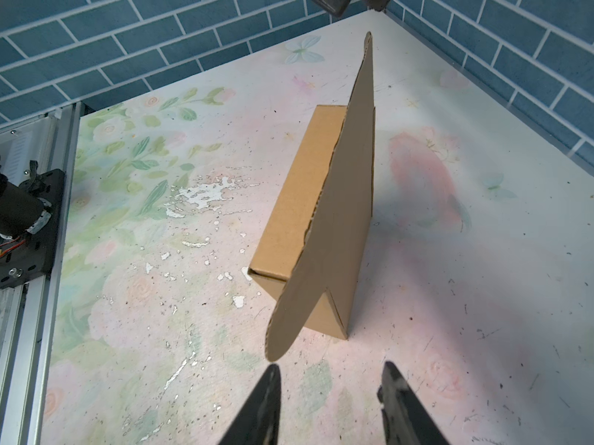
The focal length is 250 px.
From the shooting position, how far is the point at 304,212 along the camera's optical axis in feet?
0.549

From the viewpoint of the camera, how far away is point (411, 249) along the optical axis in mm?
299

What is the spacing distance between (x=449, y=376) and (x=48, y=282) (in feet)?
1.712

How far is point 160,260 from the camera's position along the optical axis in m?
0.365

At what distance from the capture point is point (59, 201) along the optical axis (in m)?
0.460

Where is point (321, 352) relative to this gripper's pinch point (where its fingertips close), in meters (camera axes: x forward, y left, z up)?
(0.170, -0.016, -0.077)

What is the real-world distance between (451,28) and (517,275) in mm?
461

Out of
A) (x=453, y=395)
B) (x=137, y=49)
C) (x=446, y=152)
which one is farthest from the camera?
(x=137, y=49)

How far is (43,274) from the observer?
1.274 feet

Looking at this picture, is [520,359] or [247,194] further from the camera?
[247,194]

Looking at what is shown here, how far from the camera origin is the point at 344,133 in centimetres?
13.5

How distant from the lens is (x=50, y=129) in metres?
0.586

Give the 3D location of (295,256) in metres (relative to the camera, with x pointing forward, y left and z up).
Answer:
(0.153, 0.000, -0.020)

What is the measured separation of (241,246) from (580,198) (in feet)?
1.474

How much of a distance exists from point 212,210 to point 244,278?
0.404ft

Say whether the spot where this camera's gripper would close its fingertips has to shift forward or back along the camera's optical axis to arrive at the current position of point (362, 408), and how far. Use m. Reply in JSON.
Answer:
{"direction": "forward", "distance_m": 0.139}

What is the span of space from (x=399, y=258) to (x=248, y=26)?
614mm

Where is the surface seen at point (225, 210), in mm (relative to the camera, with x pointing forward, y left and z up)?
(387, 103, 16)

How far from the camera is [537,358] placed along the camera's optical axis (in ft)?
0.718

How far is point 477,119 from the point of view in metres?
0.382

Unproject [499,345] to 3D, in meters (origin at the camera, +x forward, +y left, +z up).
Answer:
(0.231, -0.207, -0.117)

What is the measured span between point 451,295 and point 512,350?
0.071 m

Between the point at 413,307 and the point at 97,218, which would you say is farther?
the point at 97,218

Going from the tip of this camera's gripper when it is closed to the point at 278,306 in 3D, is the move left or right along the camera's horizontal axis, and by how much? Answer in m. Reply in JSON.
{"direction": "left", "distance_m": 0.018}

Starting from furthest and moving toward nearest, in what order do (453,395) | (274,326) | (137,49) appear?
(137,49)
(453,395)
(274,326)

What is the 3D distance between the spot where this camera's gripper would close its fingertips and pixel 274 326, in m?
0.026

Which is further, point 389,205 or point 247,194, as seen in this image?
point 247,194
